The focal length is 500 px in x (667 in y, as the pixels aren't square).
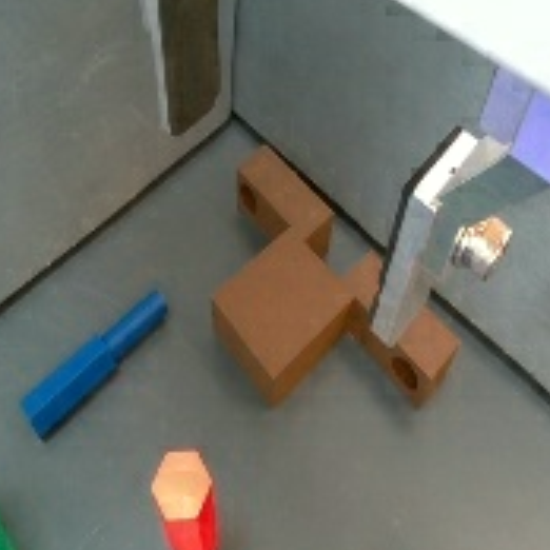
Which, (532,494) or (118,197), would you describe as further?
(118,197)

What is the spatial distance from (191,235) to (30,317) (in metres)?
0.123

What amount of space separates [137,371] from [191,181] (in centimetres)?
13.7

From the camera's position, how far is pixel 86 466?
286 mm

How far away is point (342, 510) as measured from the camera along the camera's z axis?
0.923 feet

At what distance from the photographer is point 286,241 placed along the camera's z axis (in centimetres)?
33.6

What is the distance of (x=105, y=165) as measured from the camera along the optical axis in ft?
1.203

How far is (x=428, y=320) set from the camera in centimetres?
31.0

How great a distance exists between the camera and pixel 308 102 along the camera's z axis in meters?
0.374

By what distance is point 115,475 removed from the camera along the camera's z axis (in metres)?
0.284

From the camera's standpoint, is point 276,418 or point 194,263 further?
point 194,263

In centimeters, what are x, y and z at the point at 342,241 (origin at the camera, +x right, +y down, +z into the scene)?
(5.1, -1.9, 38.0)

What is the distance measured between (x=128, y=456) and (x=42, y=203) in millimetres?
152

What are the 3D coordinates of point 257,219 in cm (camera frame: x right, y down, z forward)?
(-1.3, -3.1, 37.7)

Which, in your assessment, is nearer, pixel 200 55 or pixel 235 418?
pixel 200 55

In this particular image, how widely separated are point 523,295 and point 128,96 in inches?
11.59

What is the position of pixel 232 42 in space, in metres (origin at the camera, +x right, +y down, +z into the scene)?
(-0.035, -0.142, 0.405)

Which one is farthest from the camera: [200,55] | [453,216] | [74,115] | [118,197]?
[118,197]

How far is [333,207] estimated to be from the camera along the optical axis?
15.69 inches

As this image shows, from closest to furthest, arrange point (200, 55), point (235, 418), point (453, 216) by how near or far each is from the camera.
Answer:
point (453, 216) → point (200, 55) → point (235, 418)

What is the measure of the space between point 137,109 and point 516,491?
322 mm

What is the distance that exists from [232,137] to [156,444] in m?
0.219

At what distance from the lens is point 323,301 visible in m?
0.313
